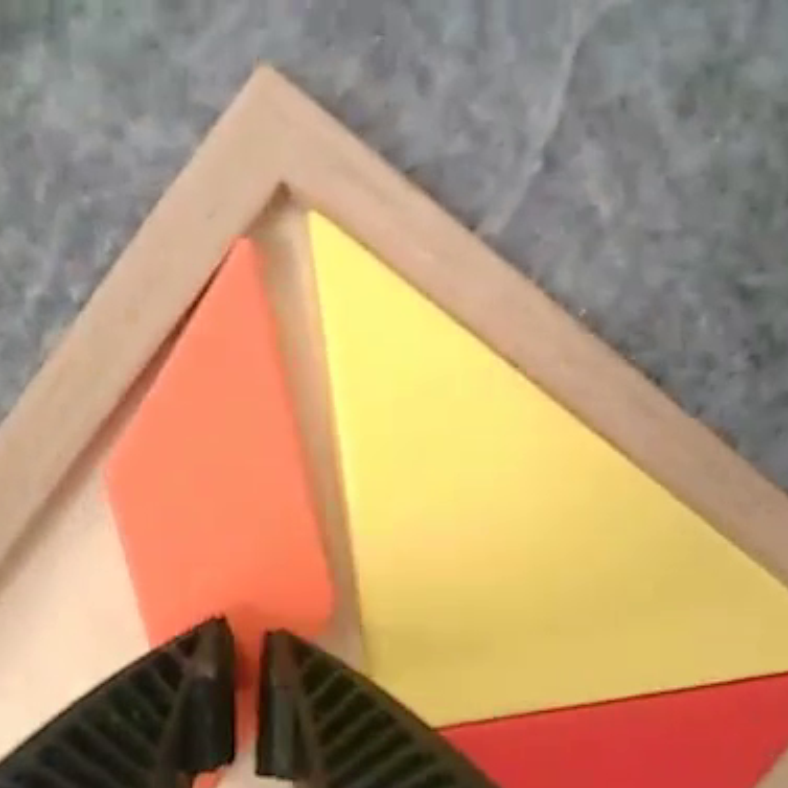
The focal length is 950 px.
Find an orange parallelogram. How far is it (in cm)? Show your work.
Location: (218, 502)
Endpoints: (103, 480), (300, 434)
Span in pixels = √((300 − 103)² + (480 − 434)²) = 202 px
Physical span ≈ 2.8 cm
Distance = focal length × physical span ÷ span in pixels = 950 × 2.8 ÷ 202 = 13.2 cm
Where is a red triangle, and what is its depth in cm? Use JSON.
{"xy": [649, 774], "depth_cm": 13.9}
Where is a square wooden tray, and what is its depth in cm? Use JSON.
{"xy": [24, 492], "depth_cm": 13.0}
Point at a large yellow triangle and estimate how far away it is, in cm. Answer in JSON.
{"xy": [502, 523], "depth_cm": 13.2}
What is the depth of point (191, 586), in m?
0.13
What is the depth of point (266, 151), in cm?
12.1
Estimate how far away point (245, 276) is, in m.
0.12
